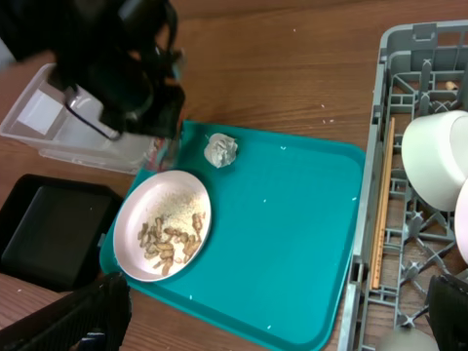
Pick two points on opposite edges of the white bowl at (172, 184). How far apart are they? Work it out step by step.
Real size ≈ 18.6 cm
Opposite edges: (129, 275), (195, 177)
Size in the image = √((195 − 129)² + (275 − 177)²) = 118 px
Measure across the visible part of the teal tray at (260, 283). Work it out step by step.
Real size ≈ 30.5 cm
Opposite edges: (223, 327), (272, 132)
Size in the image = √((272 − 223)² + (327 − 132)²) = 201 px
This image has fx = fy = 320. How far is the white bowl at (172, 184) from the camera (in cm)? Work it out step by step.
Distance from the camera = focal length × real size / size in the image = 320 × 18.6 / 118 = 50.4 cm
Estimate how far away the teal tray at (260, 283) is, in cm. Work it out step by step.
Distance from the camera = focal length × real size / size in the image = 320 × 30.5 / 201 = 48.6 cm
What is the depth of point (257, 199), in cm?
50.3
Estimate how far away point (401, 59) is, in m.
0.477
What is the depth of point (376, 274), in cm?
38.3
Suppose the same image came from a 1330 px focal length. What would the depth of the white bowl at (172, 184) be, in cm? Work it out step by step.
Distance from the camera = focal length × real size / size in the image = 1330 × 18.6 / 118 = 209.6 cm
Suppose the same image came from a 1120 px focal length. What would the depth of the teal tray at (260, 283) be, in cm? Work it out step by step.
Distance from the camera = focal length × real size / size in the image = 1120 × 30.5 / 201 = 170.0 cm
